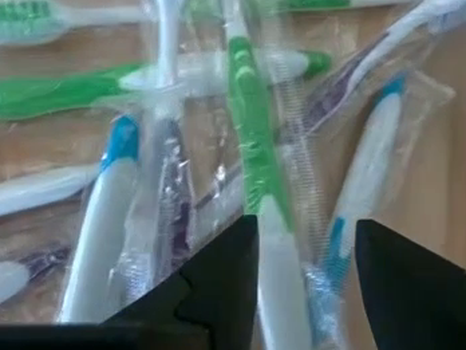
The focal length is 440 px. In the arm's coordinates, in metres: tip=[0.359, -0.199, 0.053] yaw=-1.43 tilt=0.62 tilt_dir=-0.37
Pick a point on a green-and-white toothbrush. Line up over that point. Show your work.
Green-and-white toothbrush: pixel (255, 144)
Where the gripper would land: (281, 236)
Error right in the image ≈ -0.007 m
Error up in the image ≈ 0.028 m
Image right, in the arm's axes = (cos(yaw), sin(yaw)) = (cos(-1.43), sin(-1.43)) = (0.140, -0.990)
Image up, in the arm's axes = (-sin(yaw), cos(yaw)) = (0.990, 0.140)
Move = error right · image right + error up · image up = -0.007 · (0.140, -0.990) + 0.028 · (0.990, 0.140) = (0.027, 0.011) m
Target = tip + move = (0.359, -0.199) + (0.027, 0.011) = (0.386, -0.188) m
Distance to move = √(0.027² + 0.011²) = 0.029 m
Lined up before moving (within 0.02 m)? 0.029 ≥ 0.02, so no
